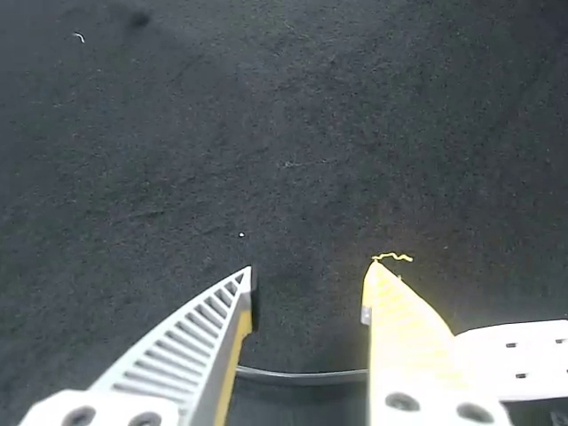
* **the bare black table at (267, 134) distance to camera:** 0.23 m.
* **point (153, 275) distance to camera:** 0.20 m.
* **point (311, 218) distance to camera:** 0.21 m.
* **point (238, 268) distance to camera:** 0.20 m.
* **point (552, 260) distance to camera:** 0.21 m.
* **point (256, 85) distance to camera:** 0.25 m.
